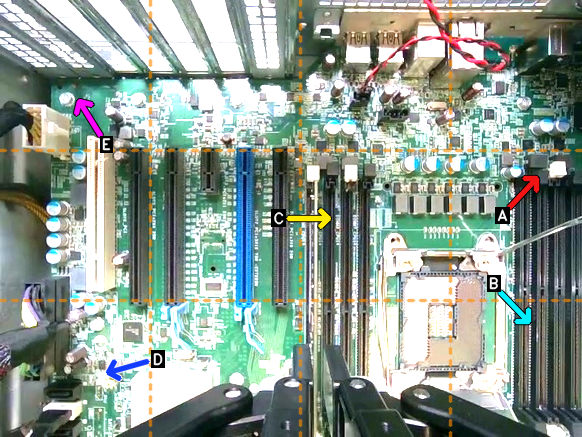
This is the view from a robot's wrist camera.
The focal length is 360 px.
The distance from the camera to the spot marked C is 0.21 m.
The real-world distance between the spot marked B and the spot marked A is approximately 0.08 m.
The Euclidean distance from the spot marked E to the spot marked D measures 0.16 m.
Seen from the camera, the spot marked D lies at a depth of 0.21 m.
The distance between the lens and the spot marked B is 0.21 m.
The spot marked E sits 0.21 m from the camera.
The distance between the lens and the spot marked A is 0.19 m.
